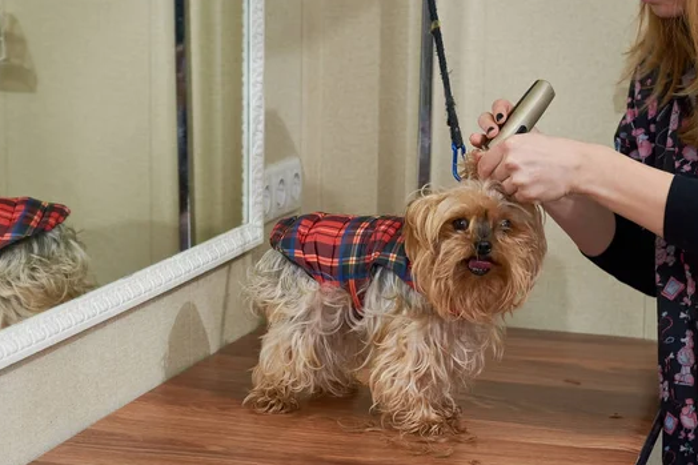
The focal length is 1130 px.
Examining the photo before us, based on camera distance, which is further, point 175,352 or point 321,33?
point 321,33

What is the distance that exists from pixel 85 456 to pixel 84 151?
0.38m

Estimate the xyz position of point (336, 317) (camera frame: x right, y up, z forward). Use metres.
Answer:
(-0.02, -0.12, 1.58)

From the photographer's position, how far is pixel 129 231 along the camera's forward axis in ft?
5.17

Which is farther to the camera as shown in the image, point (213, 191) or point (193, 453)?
point (213, 191)

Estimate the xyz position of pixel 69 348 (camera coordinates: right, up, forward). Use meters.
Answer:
(-0.36, -0.15, 1.46)

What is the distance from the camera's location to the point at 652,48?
1.50m

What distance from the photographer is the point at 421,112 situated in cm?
196

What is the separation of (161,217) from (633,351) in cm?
84

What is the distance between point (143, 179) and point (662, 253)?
725 millimetres

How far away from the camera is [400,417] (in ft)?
4.95

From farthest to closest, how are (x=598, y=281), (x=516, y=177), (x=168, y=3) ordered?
(x=598, y=281), (x=168, y=3), (x=516, y=177)

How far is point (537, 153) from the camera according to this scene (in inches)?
52.0

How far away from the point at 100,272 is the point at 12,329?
7.9 inches

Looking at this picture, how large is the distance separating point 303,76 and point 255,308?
0.48 meters

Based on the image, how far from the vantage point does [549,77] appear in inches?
78.6

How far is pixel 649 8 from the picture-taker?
147 centimetres

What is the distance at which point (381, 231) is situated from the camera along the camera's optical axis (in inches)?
59.8

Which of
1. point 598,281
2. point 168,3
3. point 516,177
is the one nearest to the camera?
point 516,177

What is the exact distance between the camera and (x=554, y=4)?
77.4 inches

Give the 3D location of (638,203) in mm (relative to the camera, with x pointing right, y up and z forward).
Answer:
(332, 34, 1291)

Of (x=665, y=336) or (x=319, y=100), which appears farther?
(x=319, y=100)

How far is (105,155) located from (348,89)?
720 mm
